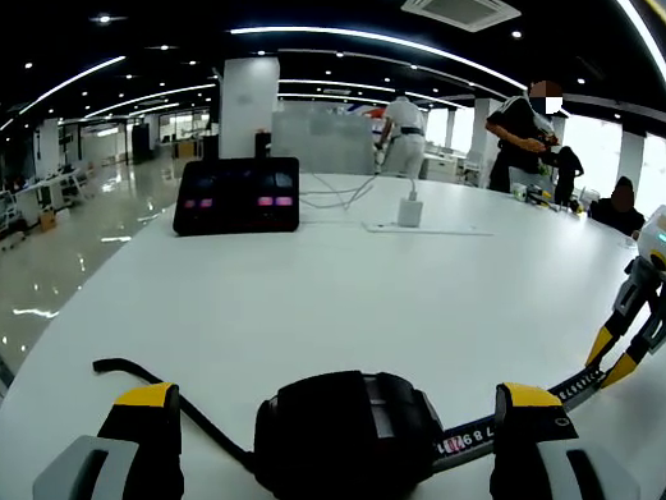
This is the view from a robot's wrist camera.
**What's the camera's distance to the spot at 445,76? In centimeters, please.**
Close to 448.3 cm.

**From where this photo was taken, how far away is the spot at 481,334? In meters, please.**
Approximately 0.244 m.

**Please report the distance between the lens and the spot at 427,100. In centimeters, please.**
Its depth is about 539.7 cm.

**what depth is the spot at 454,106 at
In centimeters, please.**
The spot at 454,106 sits about 537.2 cm away.

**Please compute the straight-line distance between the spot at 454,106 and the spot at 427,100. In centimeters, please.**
~69.0 cm

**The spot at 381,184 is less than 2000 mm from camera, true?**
yes

